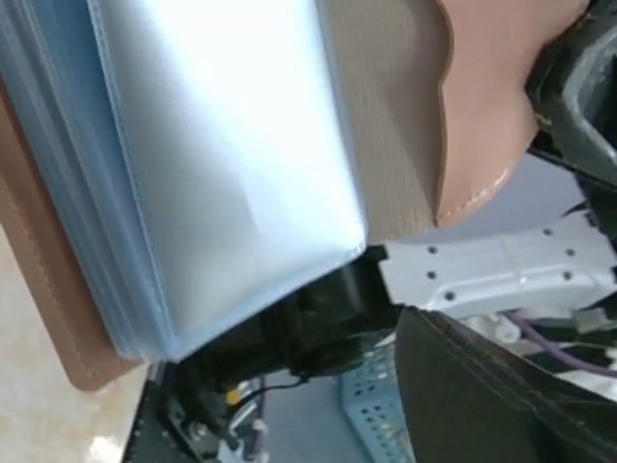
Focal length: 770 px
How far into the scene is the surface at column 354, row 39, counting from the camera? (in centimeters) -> Close to 17 centimeters.
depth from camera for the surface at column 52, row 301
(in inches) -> 6 inches from the camera.
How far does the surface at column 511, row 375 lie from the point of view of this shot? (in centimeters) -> 12 centimeters from the camera.
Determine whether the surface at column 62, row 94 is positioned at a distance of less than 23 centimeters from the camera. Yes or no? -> Yes
